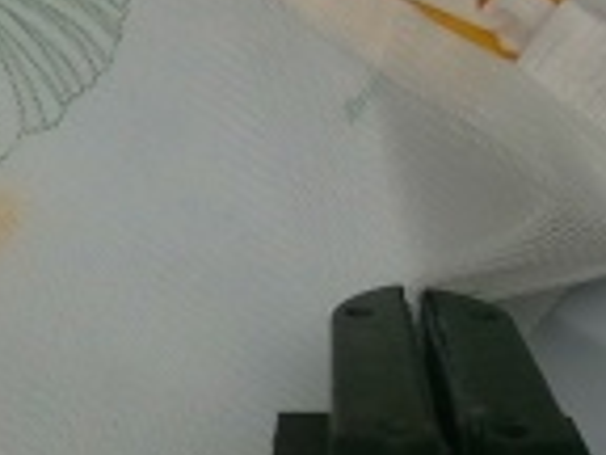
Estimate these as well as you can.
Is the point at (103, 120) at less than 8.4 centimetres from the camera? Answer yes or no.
No.
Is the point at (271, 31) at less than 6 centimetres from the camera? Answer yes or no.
No.
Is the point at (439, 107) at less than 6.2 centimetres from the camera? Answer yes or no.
No.
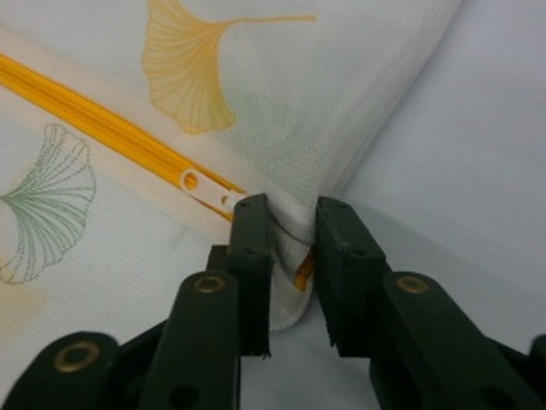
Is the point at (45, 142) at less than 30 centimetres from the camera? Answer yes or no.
Yes.
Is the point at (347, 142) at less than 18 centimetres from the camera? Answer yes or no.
Yes.
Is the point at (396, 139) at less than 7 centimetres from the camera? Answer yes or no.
No.
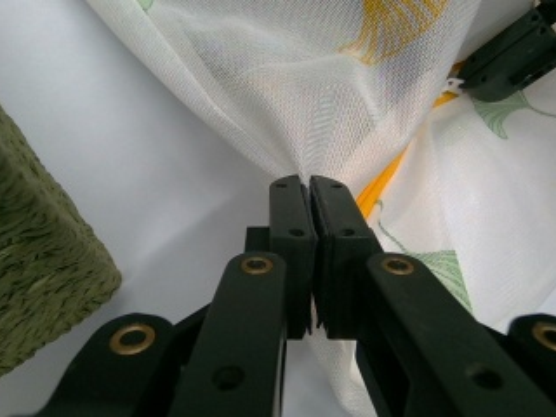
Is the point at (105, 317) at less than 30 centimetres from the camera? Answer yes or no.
Yes.
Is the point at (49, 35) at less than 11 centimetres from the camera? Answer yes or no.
No.
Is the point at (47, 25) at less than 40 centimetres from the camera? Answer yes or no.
Yes.
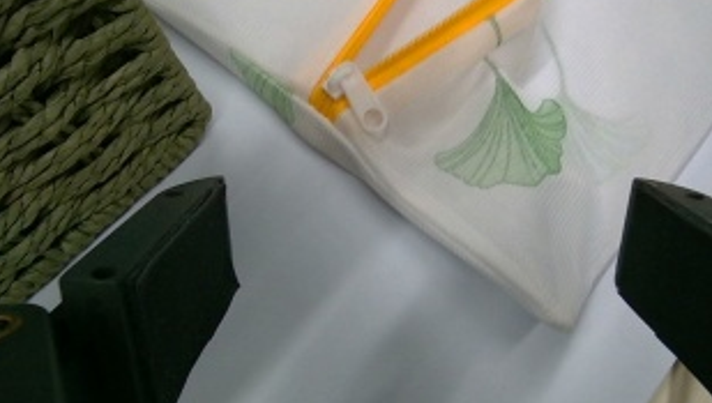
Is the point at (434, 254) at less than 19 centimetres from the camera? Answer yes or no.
Yes.
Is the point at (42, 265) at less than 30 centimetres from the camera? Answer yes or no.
Yes.
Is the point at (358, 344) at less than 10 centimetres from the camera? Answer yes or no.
No.
